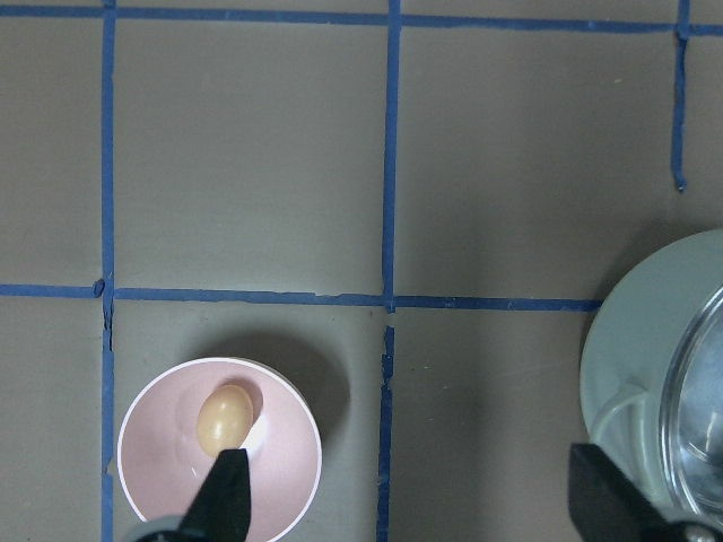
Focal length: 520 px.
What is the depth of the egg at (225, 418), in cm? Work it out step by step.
True size ≈ 5.8 cm
Edges: (208, 454), (241, 387)
Size in pixels = √((241 - 208)² + (454 - 387)²) = 75 px
Distance = focal length · true size / size in pixels = 520 · 5.8 / 75 = 40.2 cm
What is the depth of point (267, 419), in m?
0.45
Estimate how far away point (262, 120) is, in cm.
44.2
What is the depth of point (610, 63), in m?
0.44
